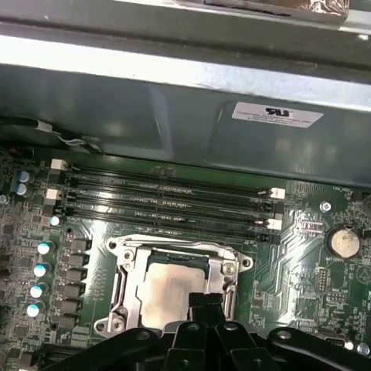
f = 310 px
The distance from pixel 339,326 to the socket seen at 173,283 is twelve centimetres.
The distance from pixel 151,201 to pixel 10,189 is ten centimetres.
The distance from pixel 147,79 to pixel 44,74 is three centimetres.
The distance from pixel 0,32 to pixel 200,269 is seventeen centimetres.
The depth offset of pixel 339,326 relative to pixel 44,74 is thirteen centimetres.
Of pixel 10,189 and pixel 0,32, the lower depth value goes to pixel 0,32.
Given pixel 147,79 and pixel 151,201, the farther one from the lens is pixel 151,201.
